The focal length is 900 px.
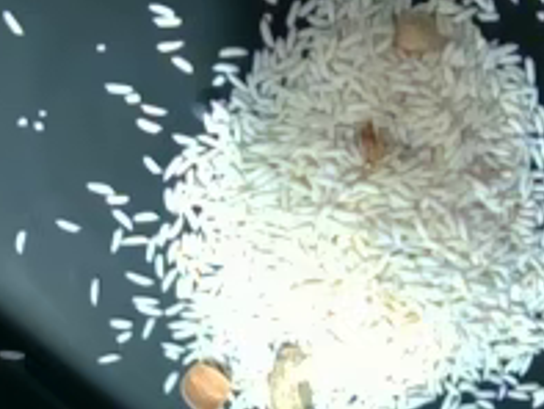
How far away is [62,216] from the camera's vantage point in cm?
22.5

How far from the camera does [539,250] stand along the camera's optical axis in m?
0.235

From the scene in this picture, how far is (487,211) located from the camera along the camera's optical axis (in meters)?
0.232

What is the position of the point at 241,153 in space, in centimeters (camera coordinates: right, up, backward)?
(-0.8, 1.2, -22.6)

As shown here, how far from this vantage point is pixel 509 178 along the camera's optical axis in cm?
23.1

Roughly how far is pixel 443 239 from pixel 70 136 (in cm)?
9.7

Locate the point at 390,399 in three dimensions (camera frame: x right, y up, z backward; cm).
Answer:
(3.2, -5.2, -23.7)

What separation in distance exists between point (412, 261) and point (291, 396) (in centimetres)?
4.8

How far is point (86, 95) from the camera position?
22.3cm

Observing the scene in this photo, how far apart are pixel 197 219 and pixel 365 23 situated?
0.208 feet

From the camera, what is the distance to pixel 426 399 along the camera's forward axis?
238mm

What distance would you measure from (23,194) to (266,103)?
0.212 feet

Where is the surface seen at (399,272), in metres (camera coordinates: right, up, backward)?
(0.033, -0.018, -0.231)

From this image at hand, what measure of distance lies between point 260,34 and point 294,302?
0.067 m

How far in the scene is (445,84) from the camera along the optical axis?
227 millimetres

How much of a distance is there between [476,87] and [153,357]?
10.7cm

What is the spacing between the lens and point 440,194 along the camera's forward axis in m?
0.230

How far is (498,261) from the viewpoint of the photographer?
234 mm
